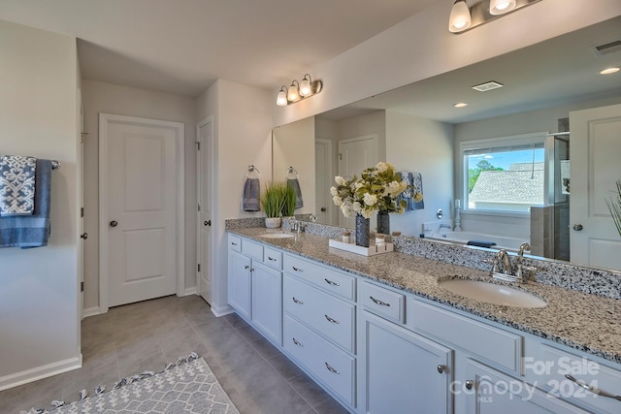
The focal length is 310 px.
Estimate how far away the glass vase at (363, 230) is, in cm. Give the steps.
Endpoints: (362, 215), (362, 246)
Actual size: about 20.4 cm
Size in pixels = 246 - 215 = 31 px
Distance from the camera = focal length * actual size / size in pixels = 310 * 20.4 / 31 = 204.0 cm
